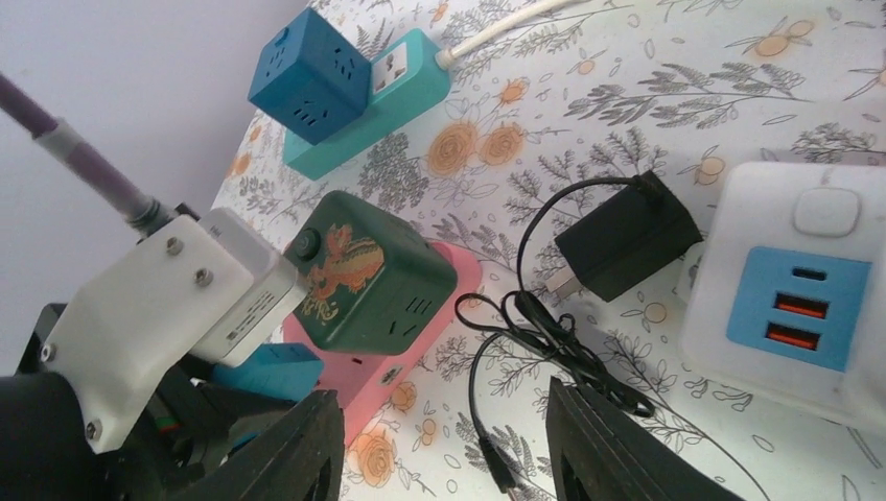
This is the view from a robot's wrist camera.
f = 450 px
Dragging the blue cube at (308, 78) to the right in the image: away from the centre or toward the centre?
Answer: toward the centre
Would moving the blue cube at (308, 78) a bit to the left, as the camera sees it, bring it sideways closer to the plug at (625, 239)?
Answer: no
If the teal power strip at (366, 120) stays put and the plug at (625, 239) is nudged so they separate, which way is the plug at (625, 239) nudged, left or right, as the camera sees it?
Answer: right
